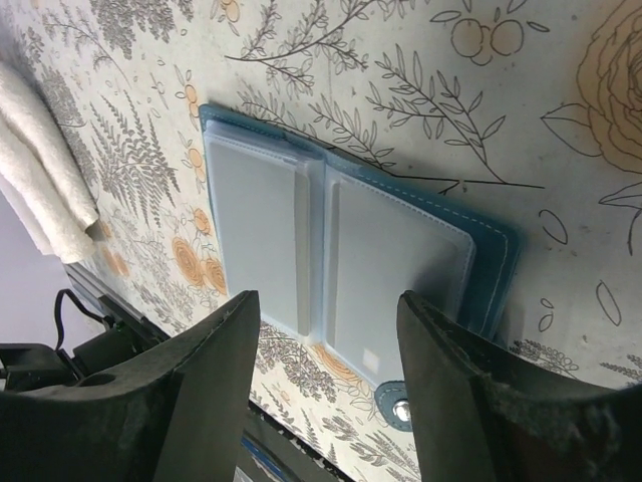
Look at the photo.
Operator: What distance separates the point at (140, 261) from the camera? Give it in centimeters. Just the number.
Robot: 39.8
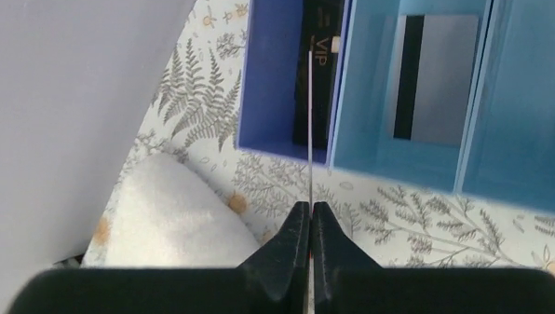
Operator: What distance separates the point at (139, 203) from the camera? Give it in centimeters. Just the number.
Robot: 38.0
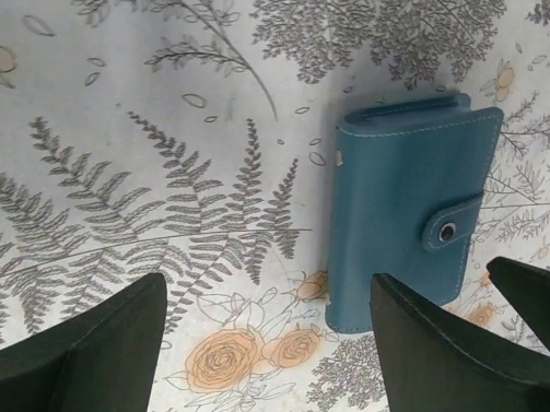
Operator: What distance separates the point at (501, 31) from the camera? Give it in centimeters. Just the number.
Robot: 21.2
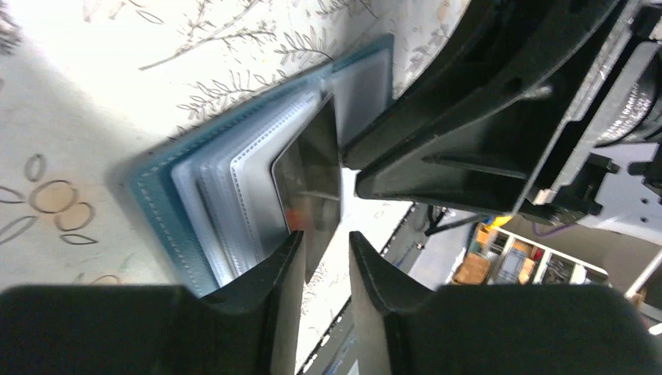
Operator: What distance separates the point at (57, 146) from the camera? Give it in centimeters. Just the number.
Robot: 8.3
